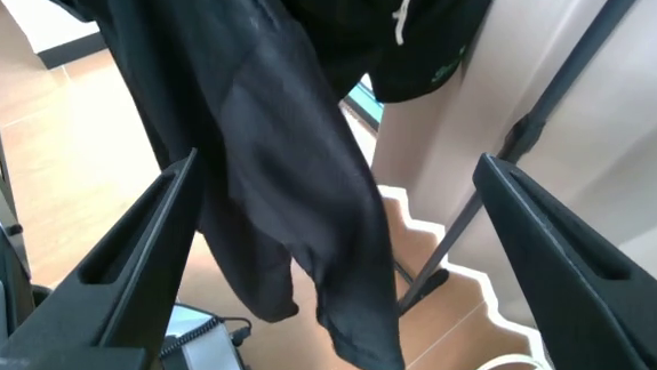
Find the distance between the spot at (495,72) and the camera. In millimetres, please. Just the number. 773
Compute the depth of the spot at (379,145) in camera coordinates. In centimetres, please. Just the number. 116.6
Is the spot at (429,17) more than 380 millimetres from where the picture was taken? yes
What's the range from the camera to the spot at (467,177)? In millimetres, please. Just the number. 1014
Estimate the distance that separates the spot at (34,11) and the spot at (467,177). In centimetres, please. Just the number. 186.1
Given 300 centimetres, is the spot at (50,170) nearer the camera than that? yes
